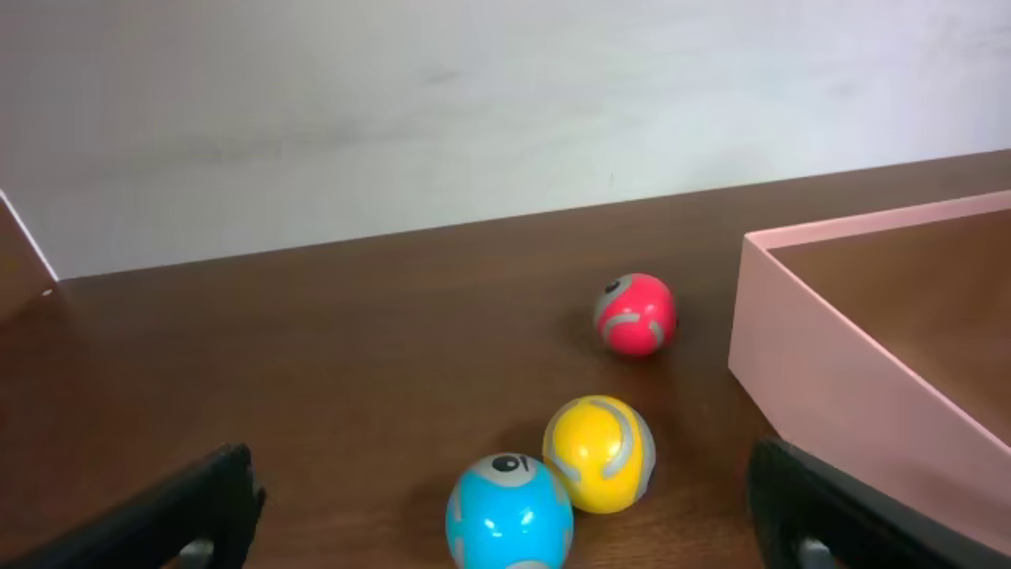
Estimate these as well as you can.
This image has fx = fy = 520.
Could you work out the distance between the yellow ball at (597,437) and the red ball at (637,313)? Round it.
About 12 cm apart.
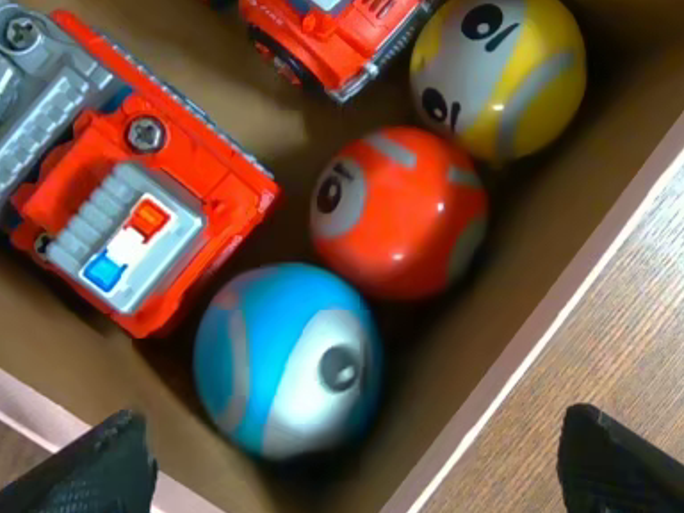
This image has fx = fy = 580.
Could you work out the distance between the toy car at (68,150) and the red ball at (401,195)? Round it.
About 9 cm apart.
